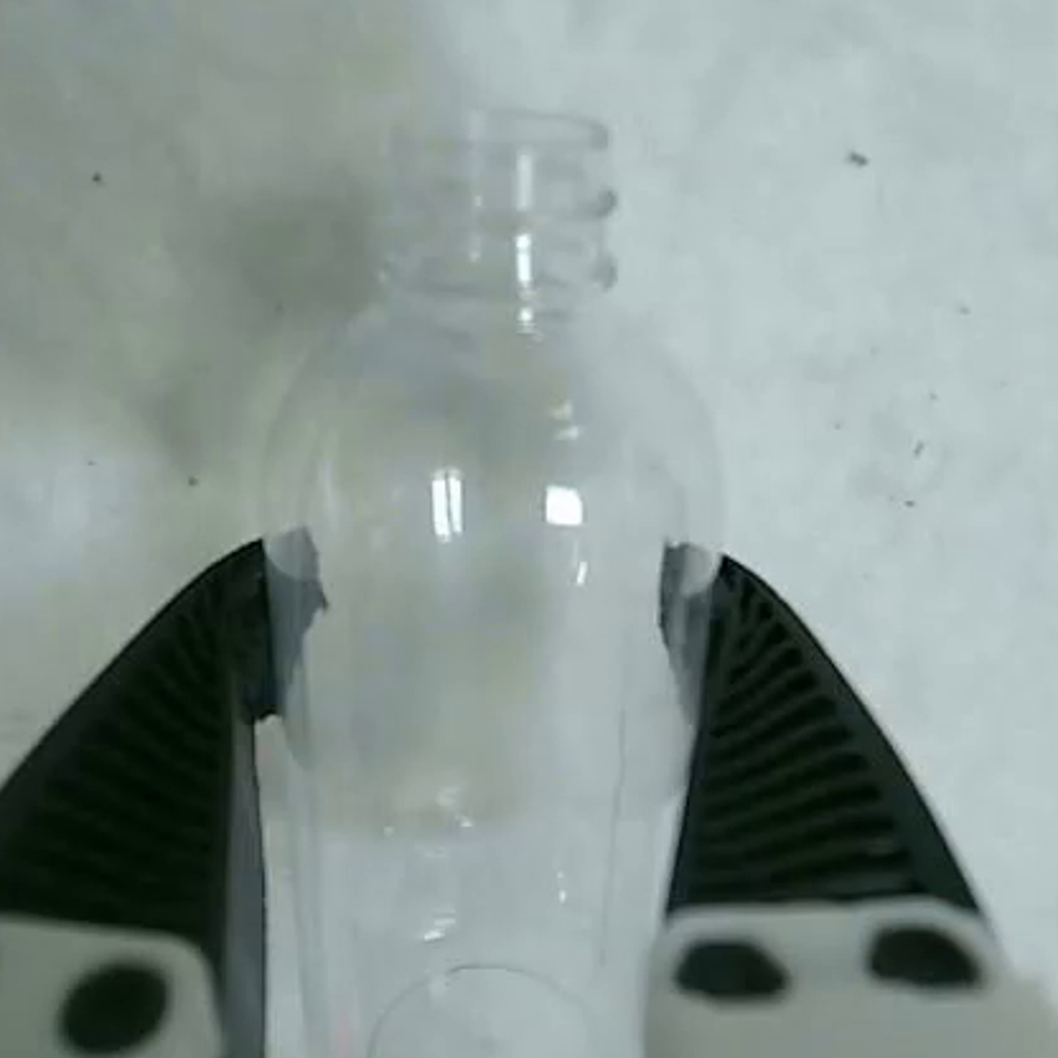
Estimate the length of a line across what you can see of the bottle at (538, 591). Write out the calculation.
Real size ≈ 5.0 cm
Edge pixels: (270, 591), (703, 591)
Size in pixels = 703 − 270 = 433 px
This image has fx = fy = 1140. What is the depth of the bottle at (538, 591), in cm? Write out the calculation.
Distance from the camera = focal length × real size ÷ size in pixels = 1140 × 5.0 ÷ 433 = 13.2 cm
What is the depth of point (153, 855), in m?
0.09
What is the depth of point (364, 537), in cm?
13.7
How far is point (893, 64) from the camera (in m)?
0.13
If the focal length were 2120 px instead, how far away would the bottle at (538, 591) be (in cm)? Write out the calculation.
Distance from the camera = focal length × real size ÷ size in pixels = 2120 × 5.0 ÷ 433 = 24.5 cm
